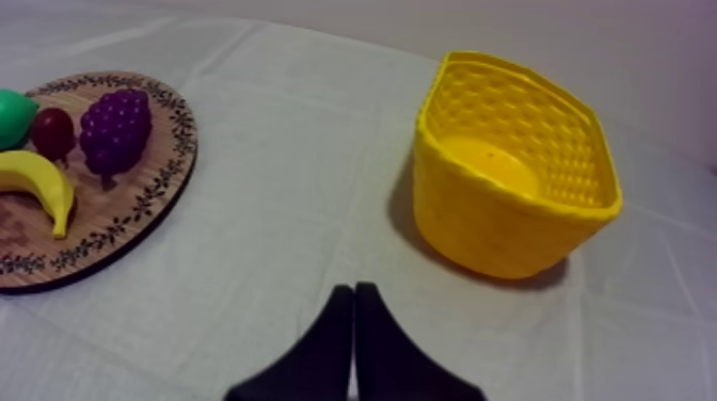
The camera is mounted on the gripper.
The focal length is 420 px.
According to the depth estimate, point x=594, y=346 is 31 cm from the camera.
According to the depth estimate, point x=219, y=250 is 31 cm from the camera.
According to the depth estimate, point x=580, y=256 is 39 cm from the camera.
